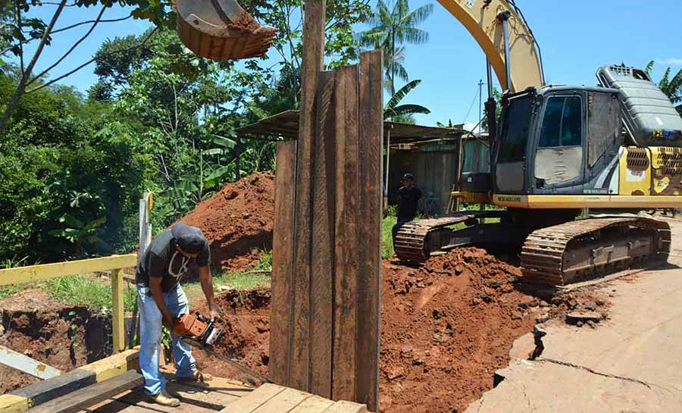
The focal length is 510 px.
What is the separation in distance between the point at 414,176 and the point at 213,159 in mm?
7088

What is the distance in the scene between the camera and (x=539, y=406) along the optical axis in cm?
329

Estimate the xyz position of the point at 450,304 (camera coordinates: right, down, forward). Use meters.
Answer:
(1.25, 1.11, 5.76)

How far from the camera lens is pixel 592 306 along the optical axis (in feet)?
16.9

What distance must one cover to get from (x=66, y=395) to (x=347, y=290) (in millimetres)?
2053

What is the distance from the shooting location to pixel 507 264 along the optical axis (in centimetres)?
659

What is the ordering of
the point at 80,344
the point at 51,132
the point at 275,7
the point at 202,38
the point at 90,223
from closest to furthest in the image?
the point at 202,38
the point at 80,344
the point at 90,223
the point at 51,132
the point at 275,7

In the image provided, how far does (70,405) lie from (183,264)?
115 centimetres

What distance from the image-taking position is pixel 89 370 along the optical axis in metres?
3.67

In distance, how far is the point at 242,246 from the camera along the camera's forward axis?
9.20 m

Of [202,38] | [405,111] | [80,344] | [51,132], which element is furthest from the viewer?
[405,111]

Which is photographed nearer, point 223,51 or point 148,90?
point 223,51

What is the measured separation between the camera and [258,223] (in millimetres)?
9617

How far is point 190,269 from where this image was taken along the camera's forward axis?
8.11 meters

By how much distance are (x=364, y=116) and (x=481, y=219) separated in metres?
6.34

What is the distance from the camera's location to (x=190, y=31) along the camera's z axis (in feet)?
7.68

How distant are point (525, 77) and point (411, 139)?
5.01 meters

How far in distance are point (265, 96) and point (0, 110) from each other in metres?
7.58

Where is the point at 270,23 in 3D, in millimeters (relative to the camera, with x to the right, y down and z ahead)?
(-2066, -5346, 14742)

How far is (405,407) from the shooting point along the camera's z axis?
164 inches

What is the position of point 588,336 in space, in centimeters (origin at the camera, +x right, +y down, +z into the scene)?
(221, 116, 451)

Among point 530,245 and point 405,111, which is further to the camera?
point 405,111

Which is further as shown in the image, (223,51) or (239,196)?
(239,196)
